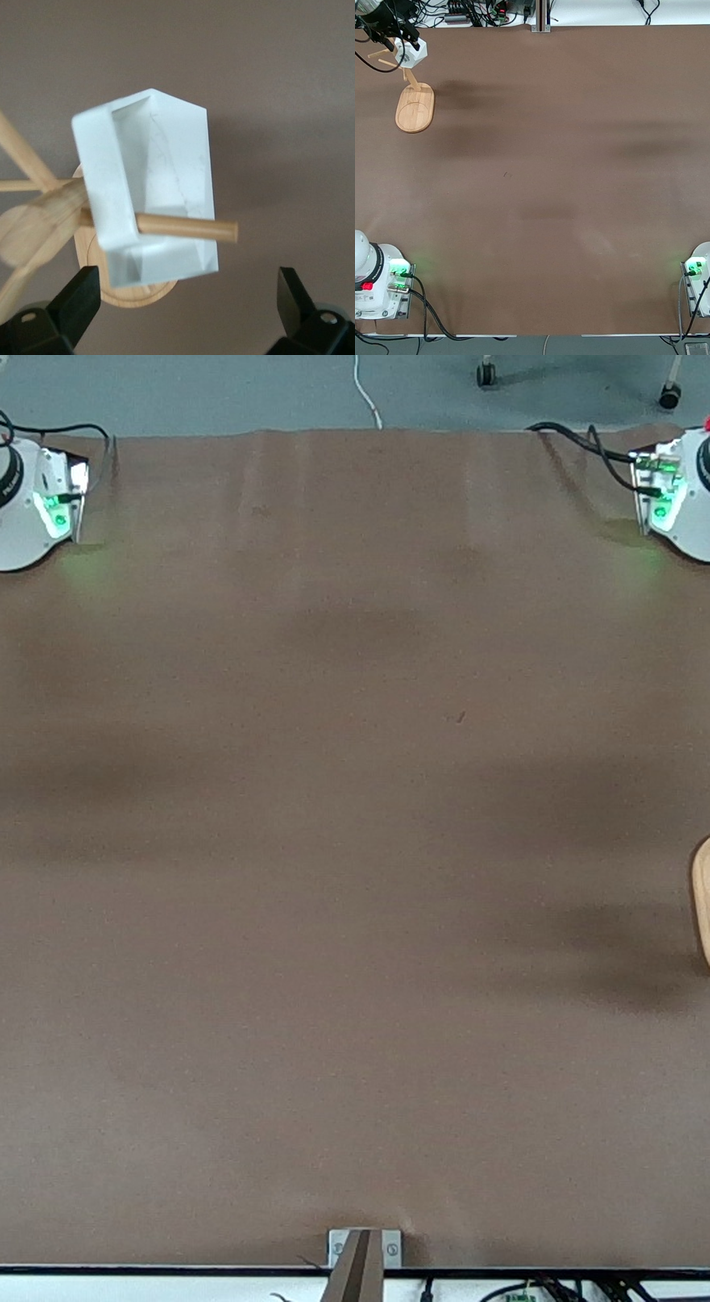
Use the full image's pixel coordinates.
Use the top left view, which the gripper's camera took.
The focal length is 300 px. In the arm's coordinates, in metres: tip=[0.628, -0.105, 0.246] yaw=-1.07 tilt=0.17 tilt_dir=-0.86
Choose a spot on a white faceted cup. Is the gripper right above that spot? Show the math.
White faceted cup: pixel (167, 176)
Where the gripper would land: (170, 207)
Offset right in the picture ≈ -0.009 m
Offset up in the picture ≈ 0.060 m
Picture right, in the arm's axes = (cos(yaw), sin(yaw)) = (cos(-1.07), sin(-1.07)) = (0.480, -0.877)
Picture up, in the arm's axes = (-sin(yaw), cos(yaw)) = (0.877, 0.480)
Move = offset right × picture right + offset up × picture up = -0.009 × (0.480, -0.877) + 0.060 × (0.877, 0.480) = (0.048, 0.037) m
Goal = tip + move = (0.628, -0.105) + (0.048, 0.037) = (0.676, -0.068) m
Distance to move = √(0.048² + 0.037²) = 0.061 m
Lined up (within 0.02 m)? 0.061 ≥ 0.02, so no
